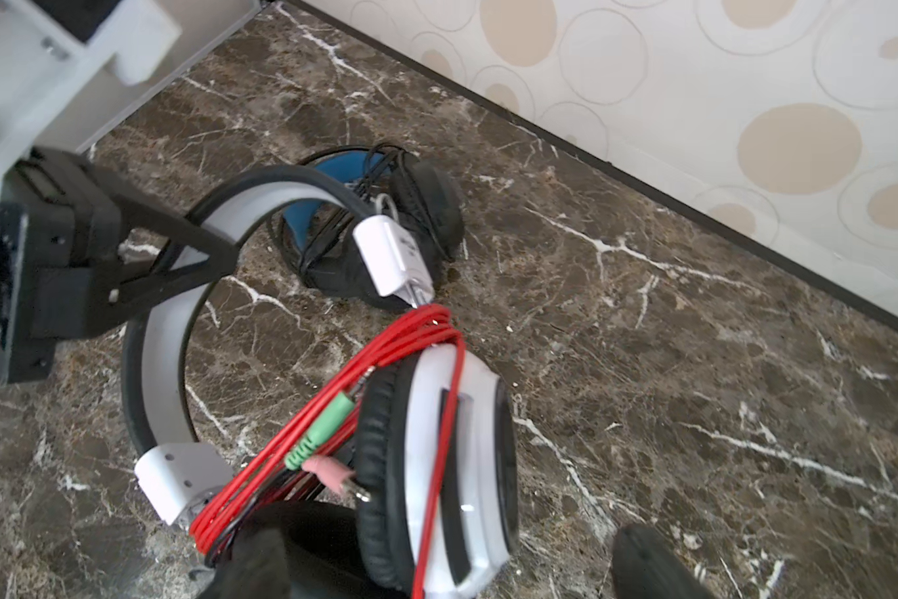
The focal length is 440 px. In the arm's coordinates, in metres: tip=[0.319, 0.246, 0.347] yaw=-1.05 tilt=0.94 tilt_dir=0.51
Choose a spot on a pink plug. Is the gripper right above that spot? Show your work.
Pink plug: at (324, 471)
Going straight down, the gripper lands at: (446, 544)
Gap right in the picture ≈ -0.048 m
Gap up in the picture ≈ 0.024 m
Picture right, in the arm's axes = (cos(yaw), sin(yaw)) = (cos(-1.05), sin(-1.05)) = (0.498, -0.867)
Picture up, in the arm's axes = (-sin(yaw), cos(yaw)) = (0.867, 0.498)
Move = gap right × picture right + gap up × picture up = -0.048 × (0.498, -0.867) + 0.024 × (0.867, 0.498) = (-0.003, 0.054) m
Goal = tip + move = (0.319, 0.246) + (-0.003, 0.054) = (0.316, 0.300) m
Distance to move = √((-0.003)² + 0.054²) = 0.054 m
Lined up (within 0.02 m)? 0.054 ≥ 0.02, so no
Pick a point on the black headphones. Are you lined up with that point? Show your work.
Black headphones: at (403, 180)
Going straight down, the gripper lands at: (446, 544)
Gap right in the picture ≈ -0.040 m
Gap up in the picture ≈ 0.298 m
Picture right, in the arm's axes = (cos(yaw), sin(yaw)) = (cos(-1.05), sin(-1.05)) = (0.498, -0.867)
Picture up, in the arm's axes = (-sin(yaw), cos(yaw)) = (0.867, 0.498)
Move = gap right × picture right + gap up × picture up = -0.040 × (0.498, -0.867) + 0.298 × (0.867, 0.498) = (0.238, 0.183) m
Goal = tip + move = (0.319, 0.246) + (0.238, 0.183) = (0.557, 0.429) m
Distance to move = √(0.238² + 0.183²) = 0.300 m
Lined up (within 0.02 m)? 0.300 ≥ 0.02, so no
